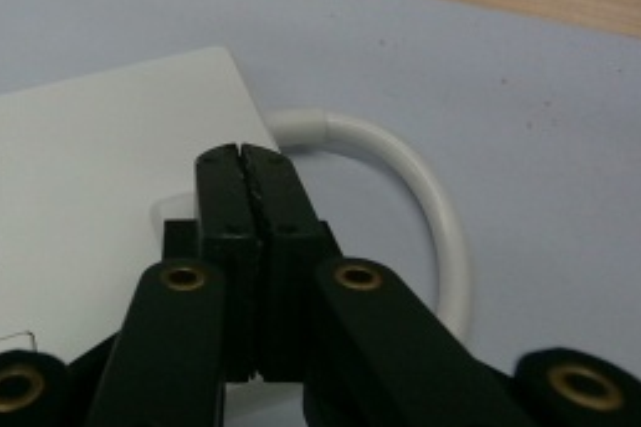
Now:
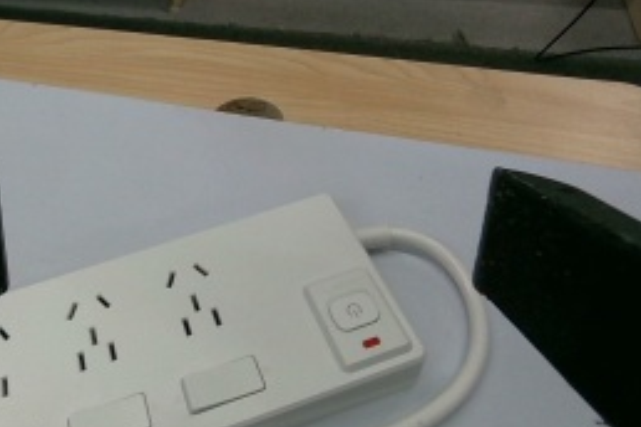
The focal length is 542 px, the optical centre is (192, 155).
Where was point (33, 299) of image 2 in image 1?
out of view
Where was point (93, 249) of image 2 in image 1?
out of view
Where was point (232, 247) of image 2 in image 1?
[40, 126]
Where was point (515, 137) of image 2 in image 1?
[520, 3]
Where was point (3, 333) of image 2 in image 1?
out of view
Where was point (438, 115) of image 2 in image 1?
out of view
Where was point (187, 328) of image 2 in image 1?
out of view
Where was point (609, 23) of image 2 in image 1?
out of view
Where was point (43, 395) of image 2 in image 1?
out of view
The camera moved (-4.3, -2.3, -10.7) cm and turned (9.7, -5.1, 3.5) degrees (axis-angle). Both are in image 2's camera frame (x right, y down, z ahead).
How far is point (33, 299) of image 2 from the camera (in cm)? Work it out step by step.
In image 1: out of view, so can't triangulate
Depth: about 23.6 cm
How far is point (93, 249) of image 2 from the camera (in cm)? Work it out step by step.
In image 1: out of view, so can't triangulate
Depth: about 28.0 cm
